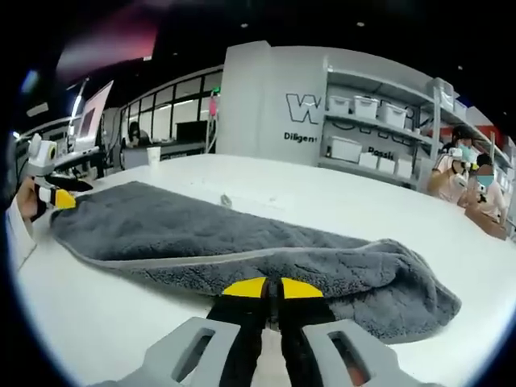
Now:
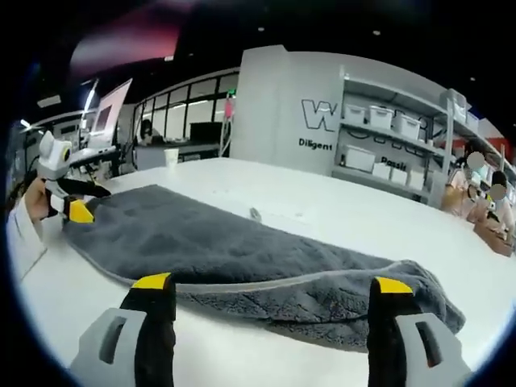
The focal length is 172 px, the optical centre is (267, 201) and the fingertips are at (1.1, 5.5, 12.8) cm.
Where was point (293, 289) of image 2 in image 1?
[241, 264]
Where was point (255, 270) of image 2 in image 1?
[206, 246]
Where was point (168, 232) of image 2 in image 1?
[139, 219]
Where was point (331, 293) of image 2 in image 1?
[285, 270]
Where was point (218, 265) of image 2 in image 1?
[172, 242]
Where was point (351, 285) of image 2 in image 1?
[311, 263]
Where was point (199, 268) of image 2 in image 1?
[154, 244]
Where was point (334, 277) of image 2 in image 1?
[292, 254]
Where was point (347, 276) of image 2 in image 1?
[309, 254]
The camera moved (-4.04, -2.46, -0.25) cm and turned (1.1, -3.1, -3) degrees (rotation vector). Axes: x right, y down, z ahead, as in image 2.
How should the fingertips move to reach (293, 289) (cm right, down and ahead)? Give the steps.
In image 1: (241, 264)
Lens distortion: too large to triangulate
Estimated depth ≈ 13.9 cm
Right of the camera ≈ 2.4 cm
Down from the camera ≈ 8.0 cm
From the fingertips = (right, down, depth) - fingertips = (2.4, 8.0, 13.9) - (1.1, 5.5, 12.8) = (1.3, 2.5, 1.1) cm
If I closed now, would that point be between the fingertips? no
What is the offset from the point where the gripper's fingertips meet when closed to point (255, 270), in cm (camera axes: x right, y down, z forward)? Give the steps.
In image 1: (206, 246)
Lens distortion: too large to triangulate
Estimated depth ≈ 15.7 cm
Right of the camera ≈ -1.2 cm
Down from the camera ≈ 6.8 cm
From the fingertips = (right, down, depth) - fingertips = (-1.2, 6.8, 15.7) - (1.1, 5.5, 12.8) = (-2.3, 1.3, 2.9) cm
If I closed now, would that point be between the fingertips? no
